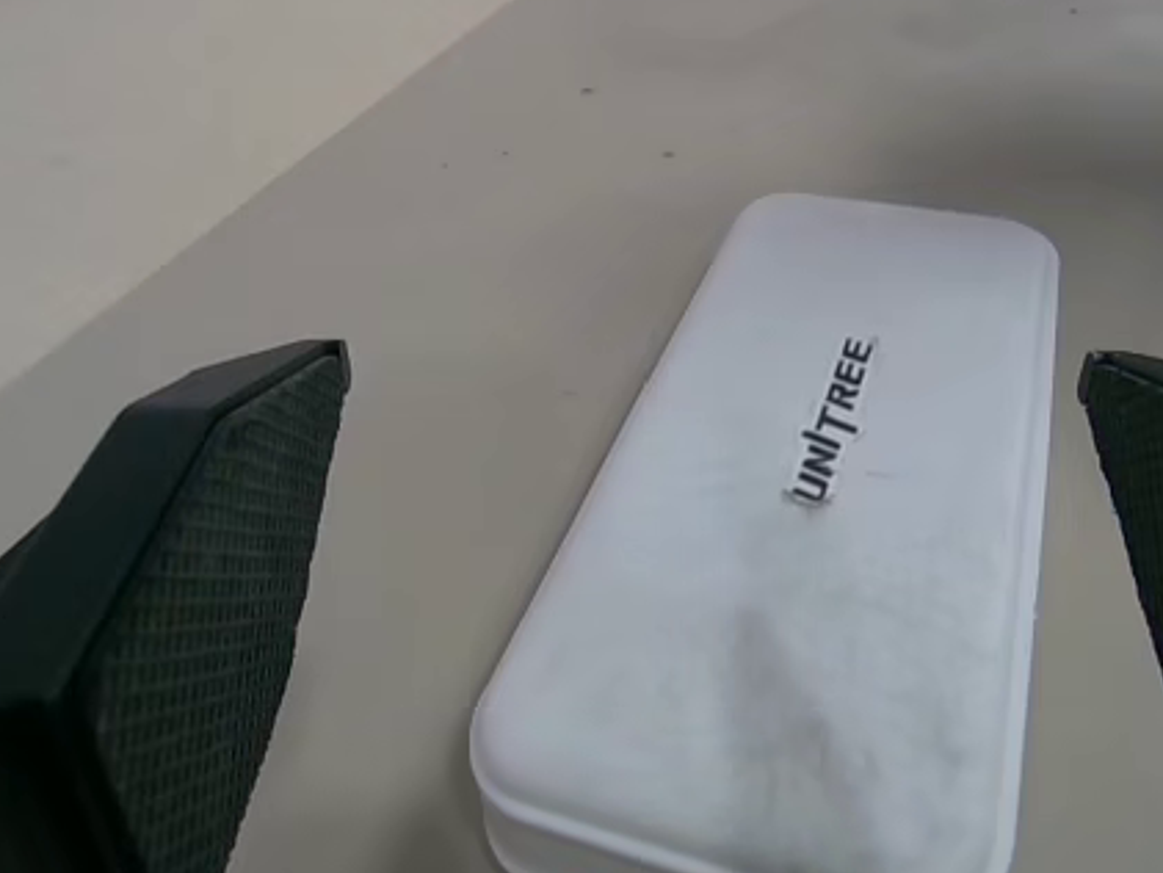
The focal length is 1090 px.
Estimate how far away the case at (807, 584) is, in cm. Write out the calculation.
True size ≈ 8.1 cm
Edge pixels: (552, 561), (1033, 605)
Apparent size = √((1033 − 552)² + (605 − 561)²) = 483 px
Distance = focal length × true size / apparent size = 1090 × 8.1 / 483 = 18.3 cm
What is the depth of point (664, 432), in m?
0.218
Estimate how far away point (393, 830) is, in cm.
17.5
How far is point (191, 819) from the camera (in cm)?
6.8
